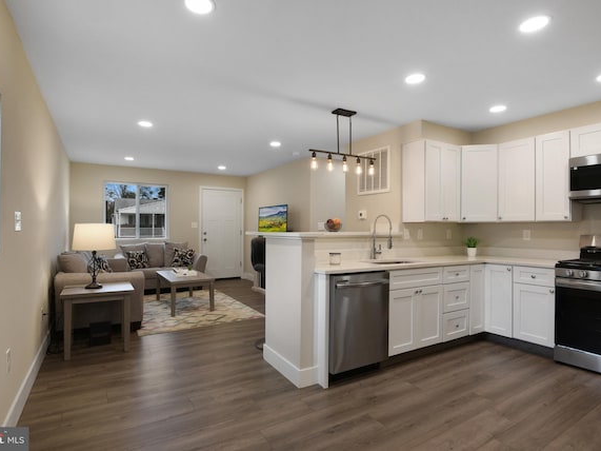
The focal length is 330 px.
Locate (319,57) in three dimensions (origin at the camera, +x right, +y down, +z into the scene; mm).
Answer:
(142, -1271, 2537)

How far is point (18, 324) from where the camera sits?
2.23 meters

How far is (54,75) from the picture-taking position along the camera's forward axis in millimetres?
2792

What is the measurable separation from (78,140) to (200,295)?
316cm

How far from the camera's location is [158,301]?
5.51 m

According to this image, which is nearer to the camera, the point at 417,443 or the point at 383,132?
the point at 417,443

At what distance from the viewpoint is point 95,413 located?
87.6 inches

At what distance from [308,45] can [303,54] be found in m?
0.12

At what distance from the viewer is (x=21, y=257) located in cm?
233

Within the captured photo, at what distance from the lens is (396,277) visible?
3057 millimetres

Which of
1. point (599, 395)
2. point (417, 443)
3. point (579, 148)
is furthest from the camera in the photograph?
point (579, 148)

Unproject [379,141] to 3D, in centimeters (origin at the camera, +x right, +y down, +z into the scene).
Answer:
(105, -112, 450)

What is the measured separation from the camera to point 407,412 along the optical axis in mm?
2323

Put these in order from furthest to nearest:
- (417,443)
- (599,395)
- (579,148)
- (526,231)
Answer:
(526,231), (579,148), (599,395), (417,443)

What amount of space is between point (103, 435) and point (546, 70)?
4128 millimetres

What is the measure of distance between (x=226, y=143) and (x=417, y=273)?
11.1ft

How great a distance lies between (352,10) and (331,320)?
2.16m

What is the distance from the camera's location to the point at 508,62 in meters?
2.65

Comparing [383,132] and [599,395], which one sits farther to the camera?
[383,132]

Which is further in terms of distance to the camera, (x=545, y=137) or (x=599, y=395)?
(x=545, y=137)

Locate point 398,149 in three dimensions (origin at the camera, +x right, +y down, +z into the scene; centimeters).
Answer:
(123, -96, 424)

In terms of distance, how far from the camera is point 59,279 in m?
3.55

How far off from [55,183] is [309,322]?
3.69 meters
